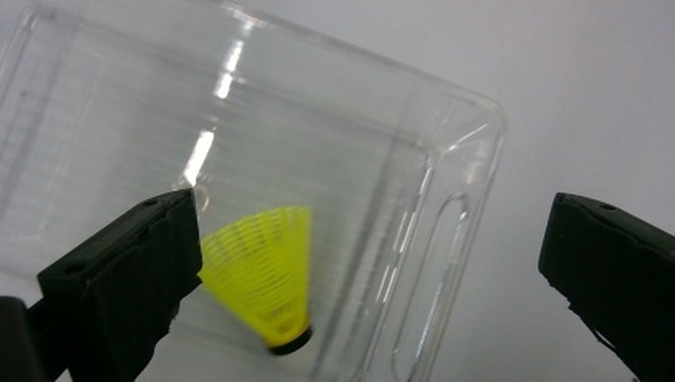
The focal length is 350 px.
What depth would a depth sensor at the camera report for the spot at pixel (7, 236), in cm? Number only. Answer: 19.3
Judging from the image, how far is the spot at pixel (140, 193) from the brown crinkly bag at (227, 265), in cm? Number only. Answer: brown crinkly bag not visible
how far away is the spot at pixel (105, 199) from the camera in this shot
Use cm. Number only. Answer: 19.6
Find a yellow shuttlecock and give the pixel. Answer: (263, 279)
